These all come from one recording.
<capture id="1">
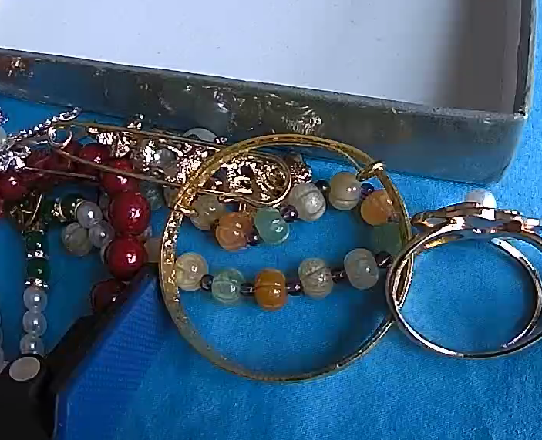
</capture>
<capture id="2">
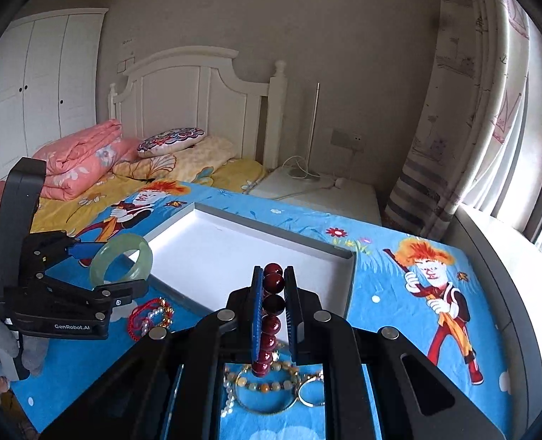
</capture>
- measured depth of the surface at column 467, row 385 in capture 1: 10.1 centimeters.
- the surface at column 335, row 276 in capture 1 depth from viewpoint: 11.6 centimeters.
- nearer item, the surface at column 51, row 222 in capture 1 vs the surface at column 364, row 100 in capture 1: The surface at column 364, row 100 in capture 1.
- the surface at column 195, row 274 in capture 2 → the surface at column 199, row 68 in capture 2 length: 122.9 centimeters.
